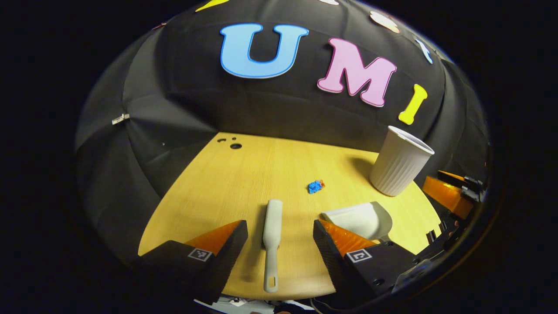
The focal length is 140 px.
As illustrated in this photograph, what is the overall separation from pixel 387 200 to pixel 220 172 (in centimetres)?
61.6

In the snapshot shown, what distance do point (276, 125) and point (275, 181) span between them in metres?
0.30

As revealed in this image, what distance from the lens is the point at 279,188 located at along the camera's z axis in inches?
16.57

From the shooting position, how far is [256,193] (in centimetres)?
39.2

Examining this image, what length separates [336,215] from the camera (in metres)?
0.32

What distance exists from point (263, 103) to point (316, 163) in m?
0.35

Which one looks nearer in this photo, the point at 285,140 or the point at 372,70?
the point at 372,70

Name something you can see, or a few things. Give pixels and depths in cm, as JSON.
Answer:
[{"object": "desk", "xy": [244, 183], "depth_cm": 42.0}]

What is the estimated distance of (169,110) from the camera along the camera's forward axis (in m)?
0.45

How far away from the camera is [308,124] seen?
590 millimetres

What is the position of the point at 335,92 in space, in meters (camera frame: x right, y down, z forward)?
(0.228, -0.313, 0.466)

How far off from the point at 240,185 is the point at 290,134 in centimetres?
36.4

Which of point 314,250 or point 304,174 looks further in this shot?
point 304,174

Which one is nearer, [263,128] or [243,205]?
[243,205]

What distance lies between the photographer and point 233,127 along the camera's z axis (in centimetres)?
61.4

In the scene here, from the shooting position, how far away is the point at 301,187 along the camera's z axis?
0.44m

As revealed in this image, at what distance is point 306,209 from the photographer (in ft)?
1.18

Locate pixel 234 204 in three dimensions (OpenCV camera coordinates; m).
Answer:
(-0.118, 0.134, 0.348)
